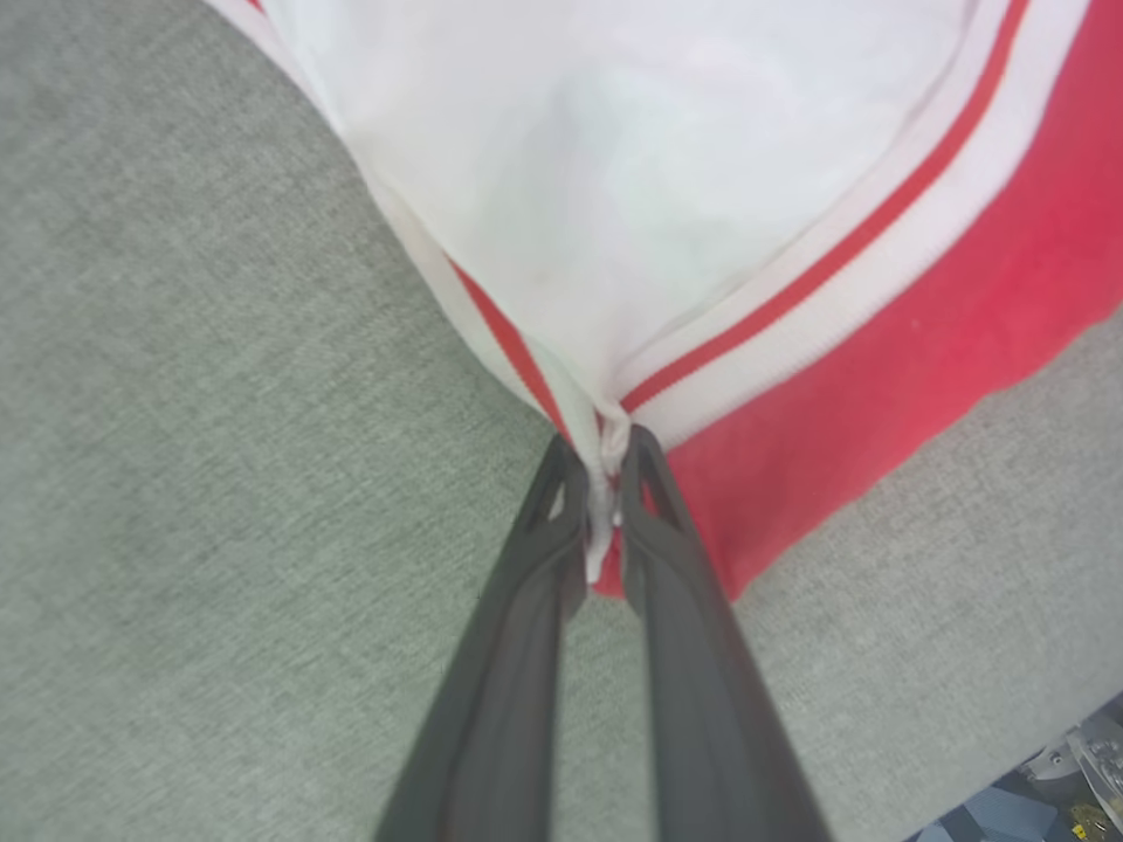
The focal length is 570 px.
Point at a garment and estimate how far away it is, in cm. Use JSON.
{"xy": [1094, 124], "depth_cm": 10.7}
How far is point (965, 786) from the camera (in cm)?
15.1
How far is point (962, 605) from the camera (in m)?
0.138
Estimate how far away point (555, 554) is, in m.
0.077
